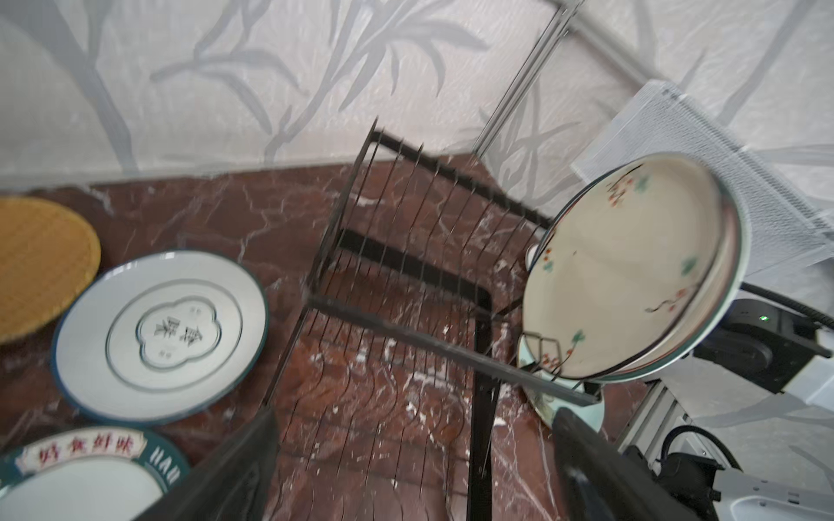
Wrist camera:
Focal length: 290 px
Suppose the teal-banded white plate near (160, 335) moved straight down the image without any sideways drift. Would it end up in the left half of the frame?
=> yes
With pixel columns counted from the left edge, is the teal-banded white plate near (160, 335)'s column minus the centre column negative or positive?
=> negative
